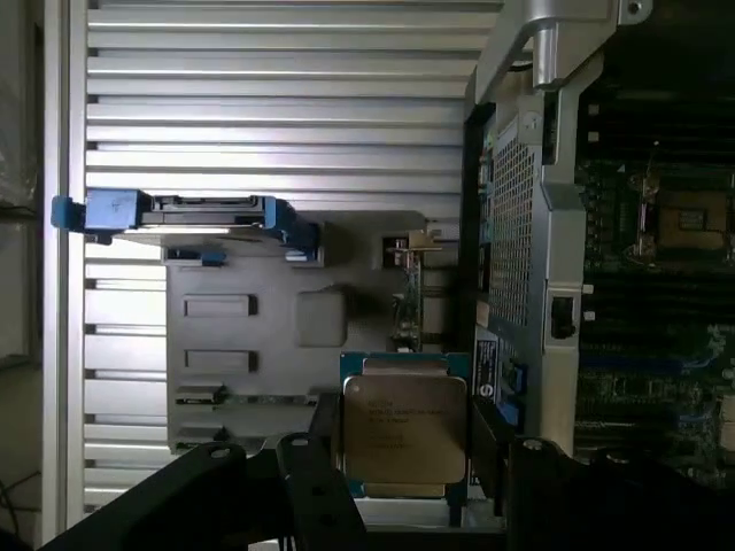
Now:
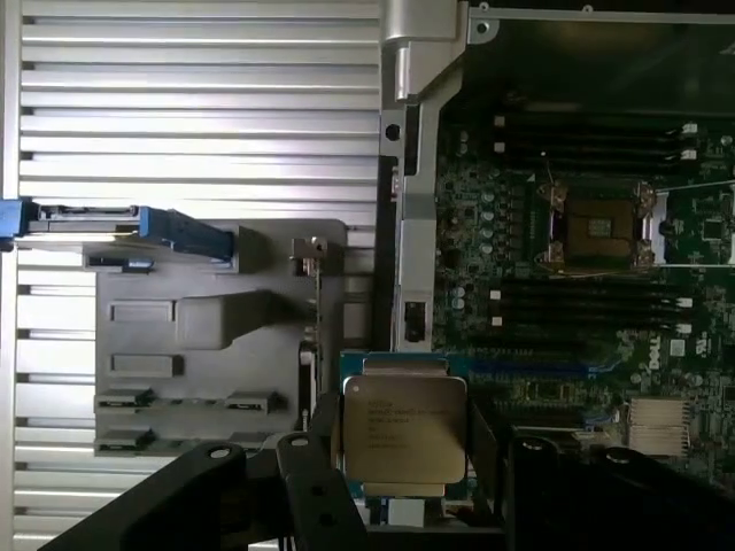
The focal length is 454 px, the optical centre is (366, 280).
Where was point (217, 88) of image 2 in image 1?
[291, 75]
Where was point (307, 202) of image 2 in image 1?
[382, 193]
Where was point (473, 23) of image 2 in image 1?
[625, 3]
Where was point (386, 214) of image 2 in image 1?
[470, 205]
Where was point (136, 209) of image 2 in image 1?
[256, 199]
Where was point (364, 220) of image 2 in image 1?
[443, 212]
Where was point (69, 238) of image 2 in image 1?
[183, 230]
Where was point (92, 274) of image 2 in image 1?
[162, 268]
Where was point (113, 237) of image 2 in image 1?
[228, 229]
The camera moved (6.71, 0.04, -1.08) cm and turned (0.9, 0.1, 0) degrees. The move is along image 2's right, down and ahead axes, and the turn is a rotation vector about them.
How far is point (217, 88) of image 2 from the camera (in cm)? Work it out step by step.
Same point in image 1: (291, 75)
Lens distortion: small
Corrected for the turn = (291, 75) rotated by (-0.9, -0.1, 0) degrees = (291, 83)
Disparity in x = 291 - 217 = 74 px
Pixels from centre = 291 - 366 = -75 px
Depth = (focal length * move right - pixels from centre * move ahead) / disparity = (454 * 6.71 - (-75) * (-1.08)) / 74 = (3046.34 - 81) / 74 = 2965.34 / 74 = 40.1 cm
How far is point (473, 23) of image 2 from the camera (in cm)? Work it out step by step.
Same point in image 1: (625, 3)
Lens distortion: small
Corrected for the turn = (625, 3) rotated by (-0.9, -0.1, 0) degrees = (622, 13)
Disparity in x = 622 - 473 = 149 px
Pixels from centre = 622 - 366 = 256 px
Depth = (focal length * move right - pixels from centre * move ahead) / disparity = (454 * 6.71 - 256 * (-1.08)) / 149 = (3046.34 - (-276.48)) / 149 = 3322.82 / 149 = 22.3 cm
